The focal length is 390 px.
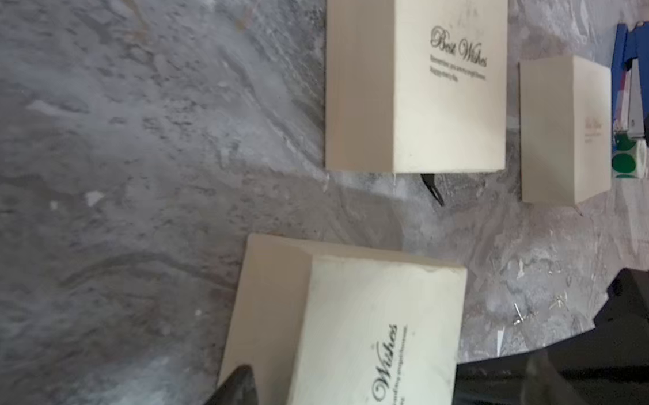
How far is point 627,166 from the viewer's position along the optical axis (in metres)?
0.377

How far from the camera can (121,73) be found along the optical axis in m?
0.106

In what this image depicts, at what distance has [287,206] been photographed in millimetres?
139

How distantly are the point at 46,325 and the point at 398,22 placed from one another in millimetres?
116

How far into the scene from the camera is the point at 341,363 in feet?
0.359

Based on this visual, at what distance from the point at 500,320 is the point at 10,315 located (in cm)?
23.4

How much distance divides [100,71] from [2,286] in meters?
0.049

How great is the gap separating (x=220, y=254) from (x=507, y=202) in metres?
0.189

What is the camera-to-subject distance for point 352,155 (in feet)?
0.440

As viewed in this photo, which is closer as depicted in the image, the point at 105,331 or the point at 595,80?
the point at 105,331

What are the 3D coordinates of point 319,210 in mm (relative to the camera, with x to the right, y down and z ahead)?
(0, 2, 148)

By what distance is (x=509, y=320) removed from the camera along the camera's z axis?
25.1cm

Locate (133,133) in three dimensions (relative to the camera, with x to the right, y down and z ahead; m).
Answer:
(-0.048, -0.018, 0.110)

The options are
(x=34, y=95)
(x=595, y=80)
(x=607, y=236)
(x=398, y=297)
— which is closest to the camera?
(x=34, y=95)

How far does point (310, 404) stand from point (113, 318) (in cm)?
5.4

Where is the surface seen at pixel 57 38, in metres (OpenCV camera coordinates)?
(-0.060, -0.036, 0.098)

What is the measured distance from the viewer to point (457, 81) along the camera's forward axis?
0.448 feet

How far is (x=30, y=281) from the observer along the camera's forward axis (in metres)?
0.102

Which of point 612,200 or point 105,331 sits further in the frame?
point 612,200

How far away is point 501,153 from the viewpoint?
0.162 meters

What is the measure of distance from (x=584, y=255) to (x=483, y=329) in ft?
0.643

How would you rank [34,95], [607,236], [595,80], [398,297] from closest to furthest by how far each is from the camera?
[34,95], [398,297], [595,80], [607,236]

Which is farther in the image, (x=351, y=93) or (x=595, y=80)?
(x=595, y=80)
